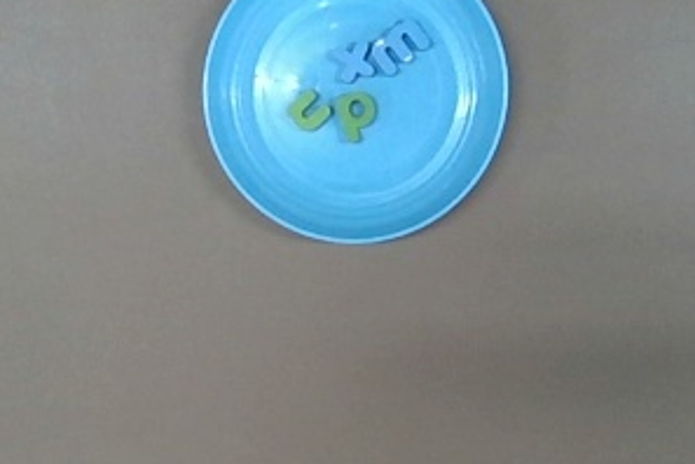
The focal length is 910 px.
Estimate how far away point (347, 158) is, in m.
0.617
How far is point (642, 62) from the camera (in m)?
0.607
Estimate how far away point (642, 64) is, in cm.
60.7
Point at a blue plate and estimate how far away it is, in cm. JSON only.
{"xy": [354, 87], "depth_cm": 61.1}
